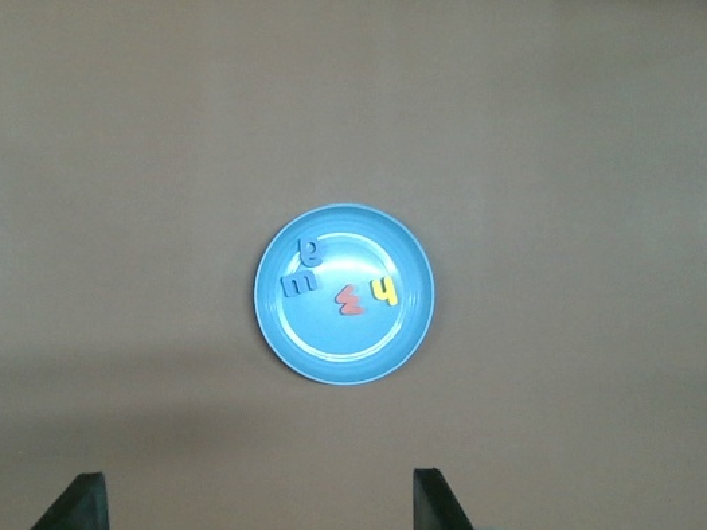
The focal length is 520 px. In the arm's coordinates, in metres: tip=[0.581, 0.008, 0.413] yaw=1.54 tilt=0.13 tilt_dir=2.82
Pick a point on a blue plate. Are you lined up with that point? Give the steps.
Blue plate: at (344, 289)
Spot straight below the gripper: (269, 345)
Gap right in the image: about 0.084 m
Gap up in the image: about 0.060 m
Image right, in the arm's axes = (cos(yaw), sin(yaw)) = (cos(1.54), sin(1.54)) = (0.031, 1.000)
Image up, in the arm's axes = (-sin(yaw), cos(yaw)) = (-1.000, 0.031)
Move = gap right * image right + gap up * image up = 0.084 * (0.031, 1.000) + 0.060 * (-1.000, 0.031) = (-0.057, 0.086) m
Target = tip + move = (0.581, 0.008) + (-0.057, 0.086) = (0.524, 0.094) m
Distance to move = sqrt((-0.057)^2 + 0.086^2) = 0.103 m
Lined up (within 0.02 m)? 0.103 >= 0.02, so no
